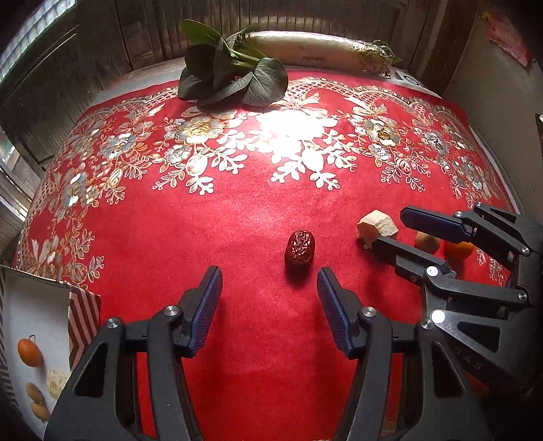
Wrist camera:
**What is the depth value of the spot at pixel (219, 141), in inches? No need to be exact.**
around 8 inches

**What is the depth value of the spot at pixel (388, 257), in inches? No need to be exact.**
around 5 inches

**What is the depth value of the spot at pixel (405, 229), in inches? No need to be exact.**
around 6 inches

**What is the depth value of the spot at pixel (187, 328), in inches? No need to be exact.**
around 3 inches

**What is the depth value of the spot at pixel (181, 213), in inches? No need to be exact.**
around 6 inches

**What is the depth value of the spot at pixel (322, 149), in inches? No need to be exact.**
around 8 inches

